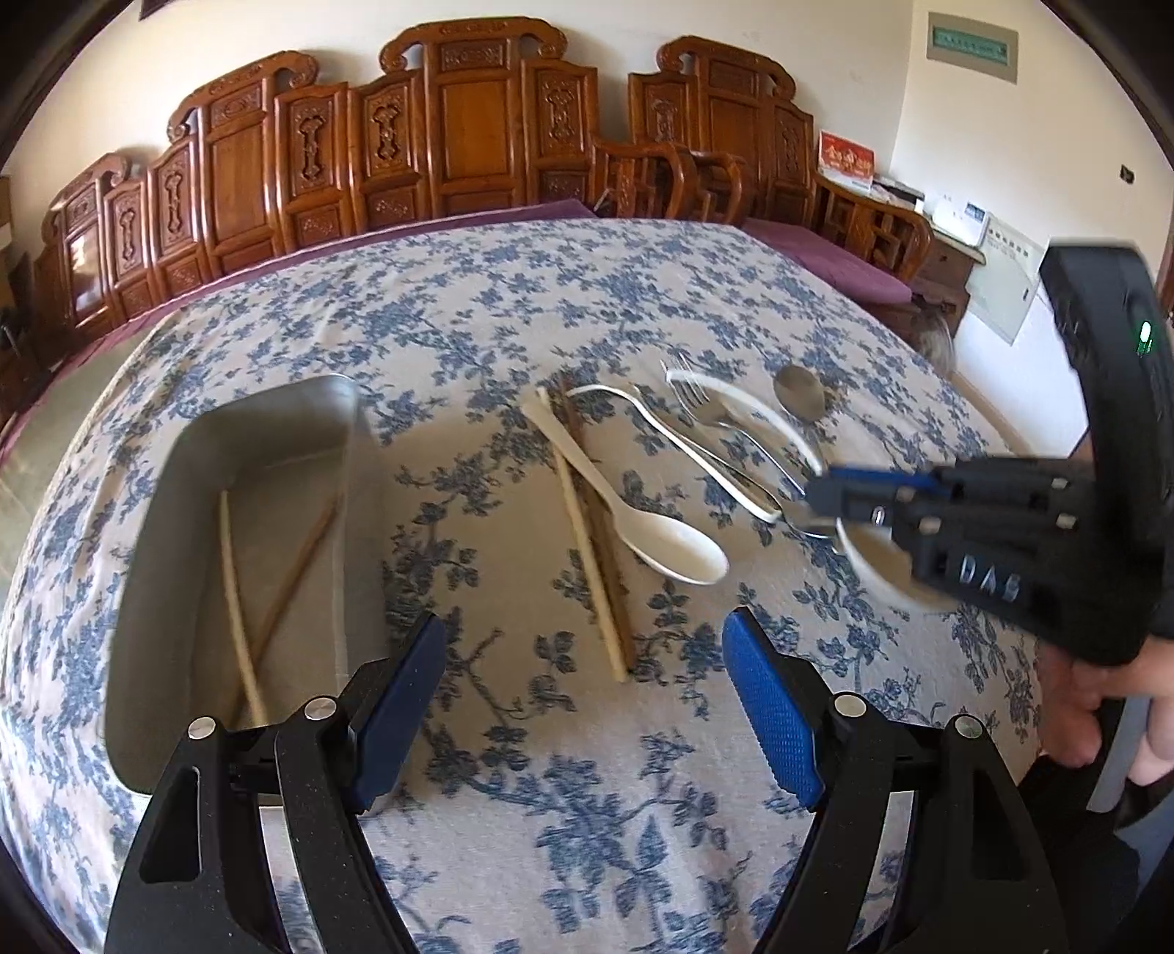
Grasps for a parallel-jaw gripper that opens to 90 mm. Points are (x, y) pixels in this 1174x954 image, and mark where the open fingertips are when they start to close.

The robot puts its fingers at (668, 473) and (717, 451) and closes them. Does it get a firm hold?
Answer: Yes

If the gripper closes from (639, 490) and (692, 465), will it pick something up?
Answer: No

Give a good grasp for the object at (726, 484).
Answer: [[674, 474], [713, 452]]

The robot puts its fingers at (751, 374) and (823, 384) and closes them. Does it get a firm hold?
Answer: No

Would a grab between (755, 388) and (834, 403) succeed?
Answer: Yes

